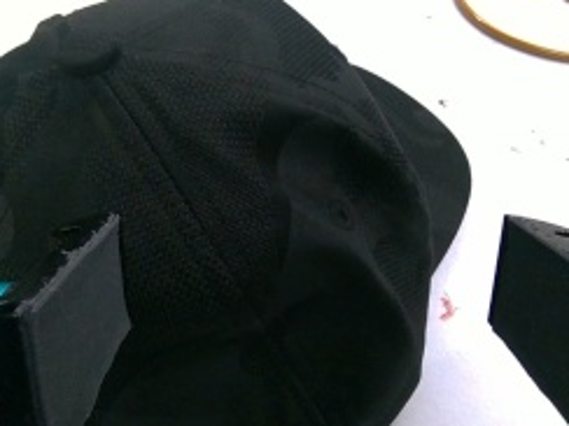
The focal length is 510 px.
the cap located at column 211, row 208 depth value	11.9 cm
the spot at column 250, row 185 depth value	12.3 cm
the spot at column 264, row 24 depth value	14.5 cm
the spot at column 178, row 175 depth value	11.8 cm
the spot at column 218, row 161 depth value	12.1 cm
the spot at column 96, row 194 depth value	11.6 cm
